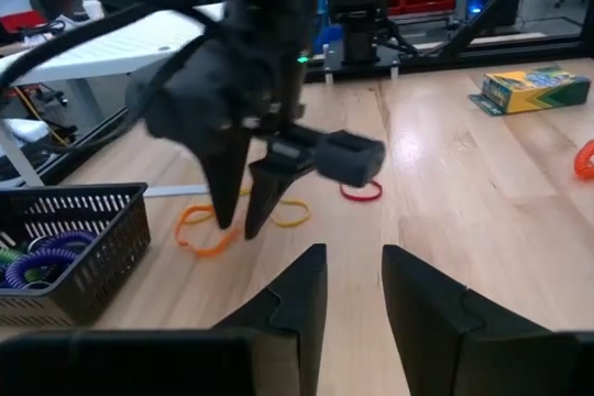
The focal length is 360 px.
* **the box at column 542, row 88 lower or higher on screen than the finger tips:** higher
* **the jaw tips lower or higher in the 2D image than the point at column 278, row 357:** higher
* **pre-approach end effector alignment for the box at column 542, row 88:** right by 24.6 centimeters; up by 3.8 centimeters
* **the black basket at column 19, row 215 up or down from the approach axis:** down
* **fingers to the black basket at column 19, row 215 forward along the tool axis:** 18.8 centimeters
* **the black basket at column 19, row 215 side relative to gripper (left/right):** left
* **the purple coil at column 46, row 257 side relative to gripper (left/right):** left
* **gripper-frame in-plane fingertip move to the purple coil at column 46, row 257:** left by 21.4 centimeters; down by 7.2 centimeters
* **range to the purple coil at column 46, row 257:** 25.9 centimeters
